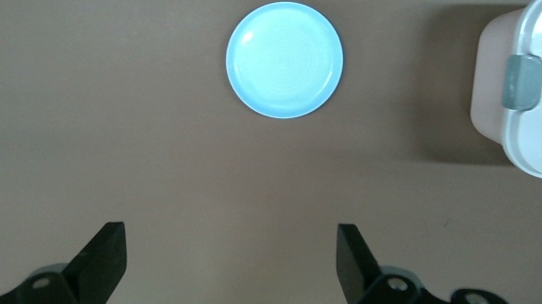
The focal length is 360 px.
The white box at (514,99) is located seventeen inches from the end effector's fingertips.
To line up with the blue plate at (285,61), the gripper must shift right.
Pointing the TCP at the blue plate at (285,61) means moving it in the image up.
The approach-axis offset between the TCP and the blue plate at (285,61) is seventeen inches.
